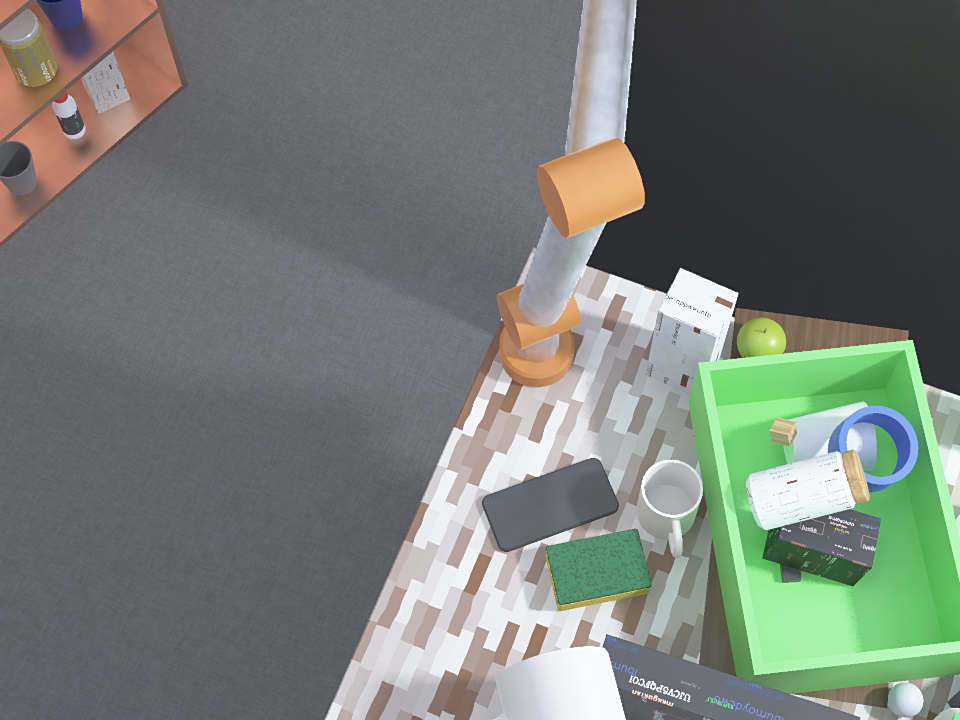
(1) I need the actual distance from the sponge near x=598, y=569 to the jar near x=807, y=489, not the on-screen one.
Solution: 0.27 metres
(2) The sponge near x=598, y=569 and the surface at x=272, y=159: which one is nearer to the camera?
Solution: the sponge near x=598, y=569
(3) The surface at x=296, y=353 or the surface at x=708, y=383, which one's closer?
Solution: the surface at x=708, y=383
